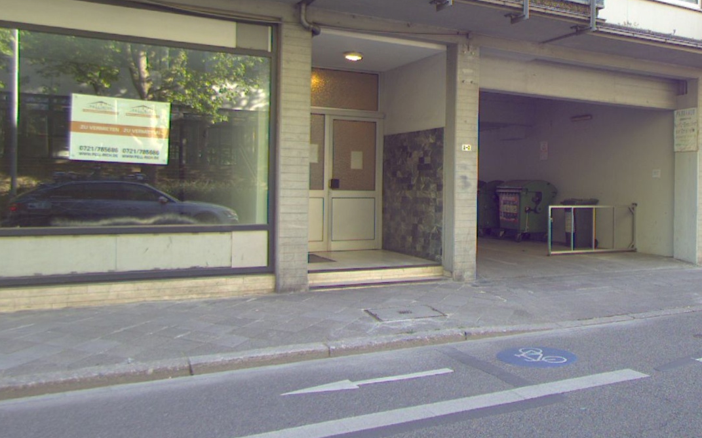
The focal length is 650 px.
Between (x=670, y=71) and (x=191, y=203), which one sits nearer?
(x=670, y=71)

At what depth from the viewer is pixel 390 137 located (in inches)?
438

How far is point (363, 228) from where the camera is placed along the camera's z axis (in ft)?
37.9

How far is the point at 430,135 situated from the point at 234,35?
3190 millimetres

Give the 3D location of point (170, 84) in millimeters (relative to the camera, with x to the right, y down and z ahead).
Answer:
(-3107, -2277, 11850)

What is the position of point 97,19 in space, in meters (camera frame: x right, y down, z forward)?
(-2.80, -2.16, 7.65)

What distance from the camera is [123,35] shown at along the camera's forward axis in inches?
307

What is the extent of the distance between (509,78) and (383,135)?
8.04ft

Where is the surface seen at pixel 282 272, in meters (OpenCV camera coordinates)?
(-0.84, 0.64, 8.49)

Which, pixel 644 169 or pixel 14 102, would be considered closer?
pixel 644 169

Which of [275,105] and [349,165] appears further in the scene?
[349,165]

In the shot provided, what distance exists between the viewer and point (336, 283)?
8.80m

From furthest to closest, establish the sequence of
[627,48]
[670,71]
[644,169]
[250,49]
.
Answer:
[644,169] > [670,71] > [627,48] > [250,49]

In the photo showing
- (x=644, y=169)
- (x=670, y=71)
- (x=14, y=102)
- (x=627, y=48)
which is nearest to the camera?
(x=627, y=48)

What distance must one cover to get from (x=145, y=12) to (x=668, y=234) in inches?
385

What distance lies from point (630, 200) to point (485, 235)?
3.62 m

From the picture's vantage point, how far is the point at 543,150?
15.6m

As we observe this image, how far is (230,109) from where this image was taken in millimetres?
10225

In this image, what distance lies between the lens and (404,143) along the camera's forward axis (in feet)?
34.5

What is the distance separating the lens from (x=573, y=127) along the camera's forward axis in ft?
47.7

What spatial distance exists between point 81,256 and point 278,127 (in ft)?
8.55

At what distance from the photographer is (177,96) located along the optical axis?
13.6 meters

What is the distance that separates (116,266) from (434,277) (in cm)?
409
